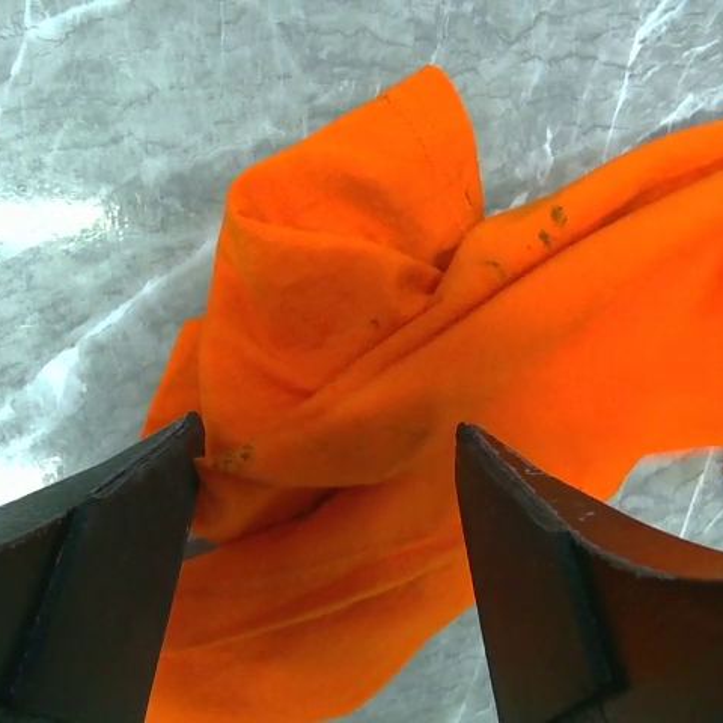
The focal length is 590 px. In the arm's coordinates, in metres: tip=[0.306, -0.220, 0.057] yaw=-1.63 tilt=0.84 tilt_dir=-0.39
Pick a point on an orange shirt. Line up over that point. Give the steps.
Orange shirt: at (369, 377)
Where the gripper would land: (322, 432)
Offset right in the picture ≈ 0.015 m
Offset up in the picture ≈ 0.013 m
Picture right, in the arm's axes = (cos(yaw), sin(yaw)) = (cos(-1.63), sin(-1.63)) = (-0.059, -0.998)
Picture up, in the arm's axes = (-sin(yaw), cos(yaw)) = (0.998, -0.059)
Move = offset right · picture right + offset up · picture up = 0.015 · (-0.059, -0.998) + 0.013 · (0.998, -0.059) = (0.012, -0.016) m
Target = tip + move = (0.306, -0.220) + (0.012, -0.016) = (0.318, -0.236) m
Distance to move = √(0.012² + (-0.016)²) = 0.02000 m
Lined up before the move (within 0.02 m)? 0.02000 ≥ 0.02, so no
